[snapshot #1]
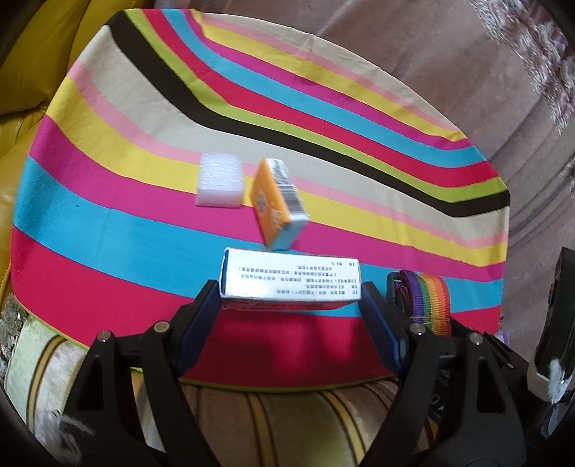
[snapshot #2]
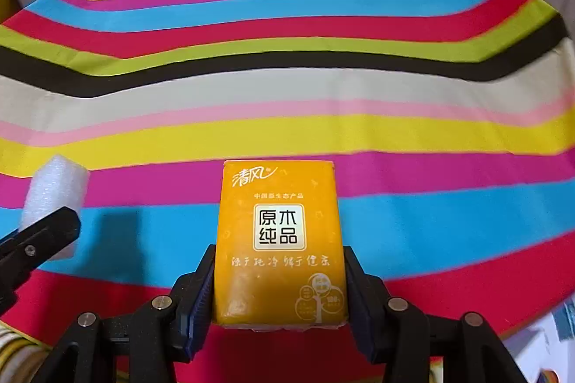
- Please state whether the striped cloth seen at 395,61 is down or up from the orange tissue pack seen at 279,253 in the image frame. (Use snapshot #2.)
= up
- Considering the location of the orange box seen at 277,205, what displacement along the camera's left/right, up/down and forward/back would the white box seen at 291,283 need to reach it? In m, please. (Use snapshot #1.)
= left by 0.011 / up by 0.044 / forward by 0.076
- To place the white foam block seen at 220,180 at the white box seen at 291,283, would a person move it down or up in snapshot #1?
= down
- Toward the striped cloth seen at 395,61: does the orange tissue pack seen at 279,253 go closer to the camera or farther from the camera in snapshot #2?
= farther
